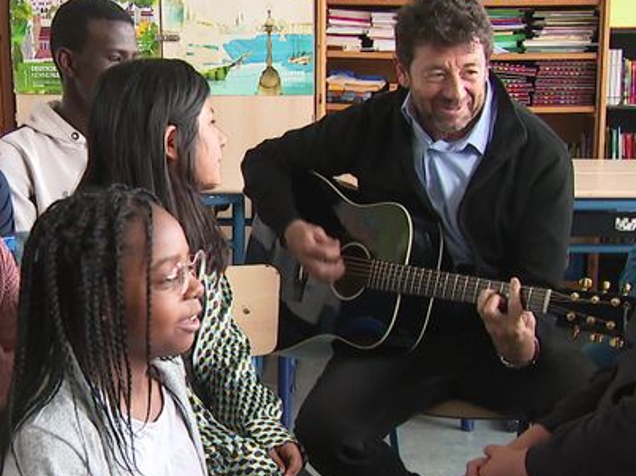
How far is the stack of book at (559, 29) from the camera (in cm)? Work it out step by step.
Opposite edges: (524, 31), (597, 31)
Actual size ≈ 35.1 cm
Apparent size = 597 - 524 = 73 px
Focal length ≈ 990 px
Distance = focal length * actual size / apparent size = 990 * 35.1 / 73 = 476.0 cm
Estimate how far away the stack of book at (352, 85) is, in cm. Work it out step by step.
Opposite edges: (325, 86), (387, 86)
Actual size ≈ 30.1 cm
Apparent size = 387 - 325 = 62 px
Distance = focal length * actual size / apparent size = 990 * 30.1 / 62 = 480.6 cm
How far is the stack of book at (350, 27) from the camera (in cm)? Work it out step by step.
Opposite edges: (326, 27), (370, 27)
Actual size ≈ 21.1 cm
Apparent size = 370 - 326 = 44 px
Distance = focal length * actual size / apparent size = 990 * 21.1 / 44 = 474.8 cm
